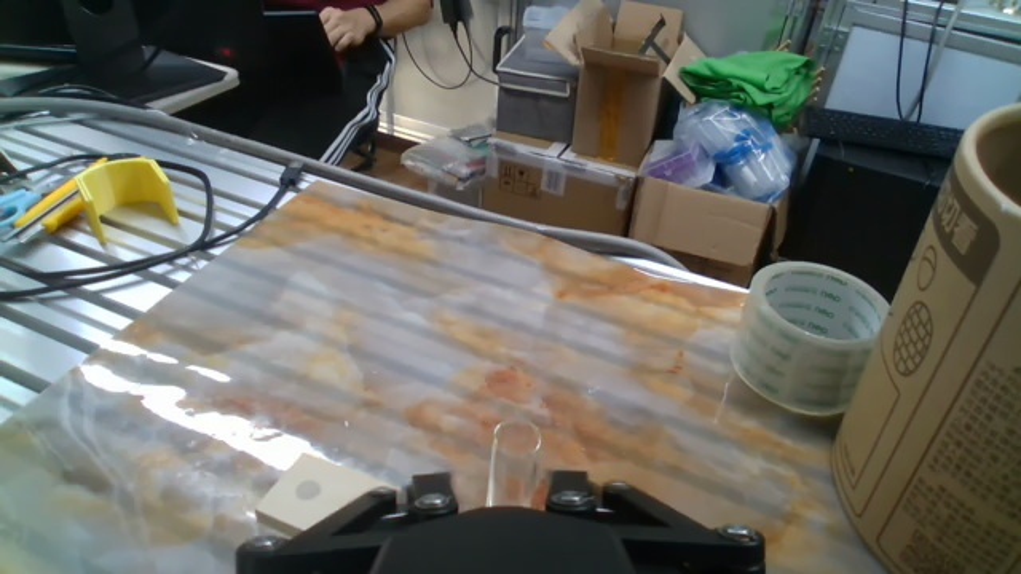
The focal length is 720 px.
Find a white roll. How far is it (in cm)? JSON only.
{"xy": [814, 313], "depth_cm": 53.3}
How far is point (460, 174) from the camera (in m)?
1.990
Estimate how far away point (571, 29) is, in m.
1.652
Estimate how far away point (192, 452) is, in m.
0.425
